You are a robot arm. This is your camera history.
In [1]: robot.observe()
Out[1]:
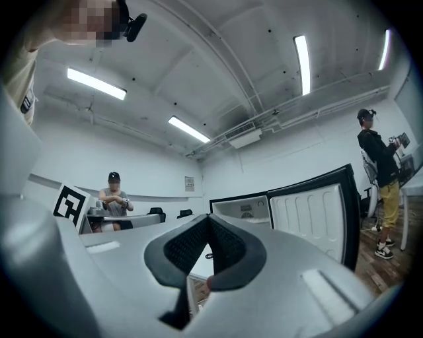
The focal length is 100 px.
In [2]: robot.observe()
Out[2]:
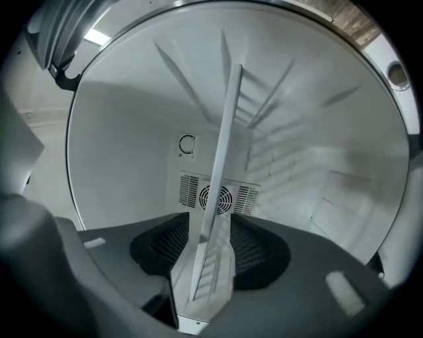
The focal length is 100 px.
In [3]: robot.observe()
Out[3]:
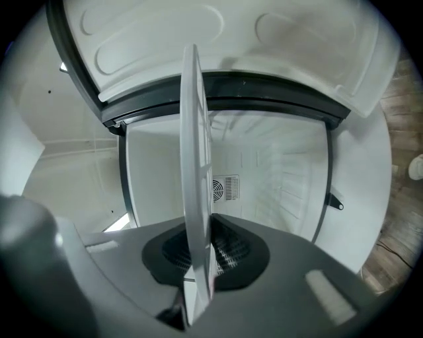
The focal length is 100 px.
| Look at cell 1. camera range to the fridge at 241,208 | 2.5 feet |
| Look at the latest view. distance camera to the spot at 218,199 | 1.2 feet |
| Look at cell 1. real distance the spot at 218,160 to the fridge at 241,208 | 10.0 feet |
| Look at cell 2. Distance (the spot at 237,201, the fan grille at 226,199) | 0.1 feet |
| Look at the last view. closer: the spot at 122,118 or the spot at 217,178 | the spot at 122,118 |
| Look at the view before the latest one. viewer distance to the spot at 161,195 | 0.8 feet |
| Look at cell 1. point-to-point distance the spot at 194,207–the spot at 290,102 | 14.7 feet |
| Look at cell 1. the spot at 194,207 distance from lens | 11.3 feet |
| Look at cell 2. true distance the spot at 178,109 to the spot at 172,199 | 0.7 feet |
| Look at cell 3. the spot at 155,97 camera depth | 0.3 feet |
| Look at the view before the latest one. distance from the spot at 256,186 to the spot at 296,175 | 0.4 feet |
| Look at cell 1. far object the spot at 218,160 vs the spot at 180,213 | the spot at 218,160 |
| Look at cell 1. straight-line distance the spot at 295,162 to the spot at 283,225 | 8.6 feet |
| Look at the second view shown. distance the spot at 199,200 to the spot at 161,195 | 0.3 feet |
